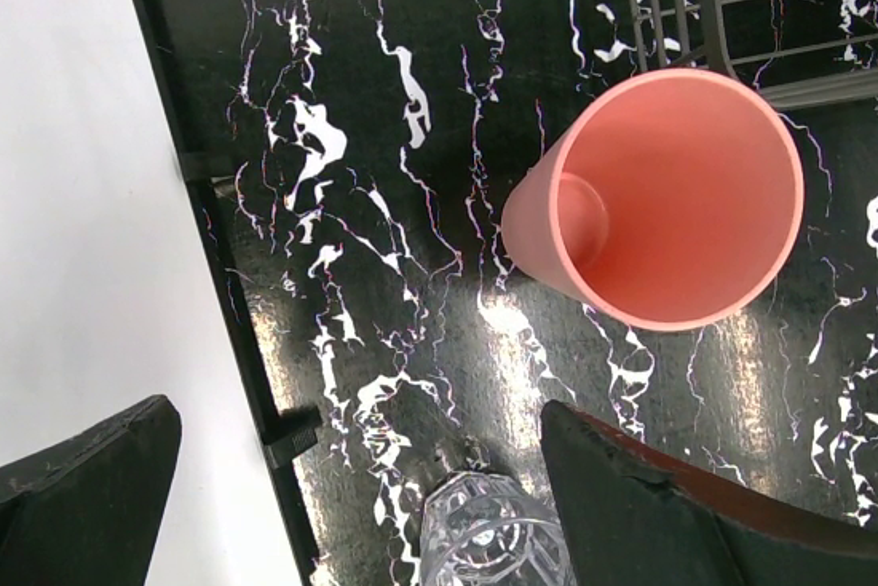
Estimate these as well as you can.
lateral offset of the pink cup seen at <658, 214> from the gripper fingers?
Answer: Right: 132 mm
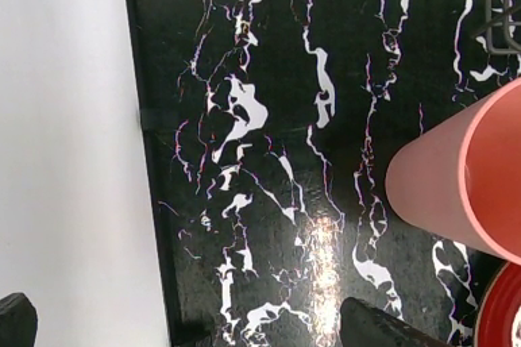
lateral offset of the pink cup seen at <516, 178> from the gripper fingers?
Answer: Right: 189 mm
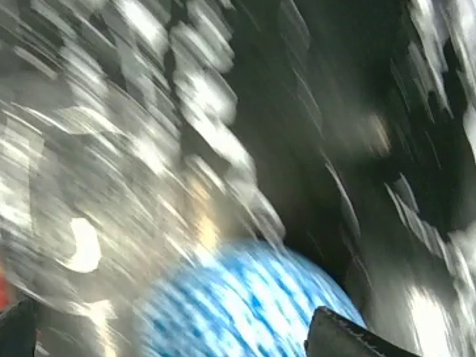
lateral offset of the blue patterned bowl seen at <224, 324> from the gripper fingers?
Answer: Right: 27 mm
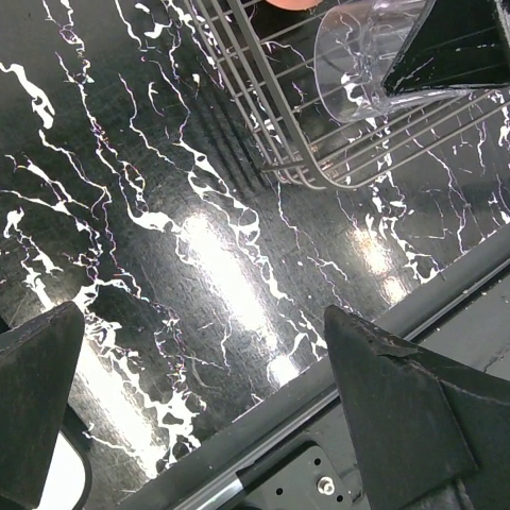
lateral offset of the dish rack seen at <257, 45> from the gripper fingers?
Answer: Right: 26 mm
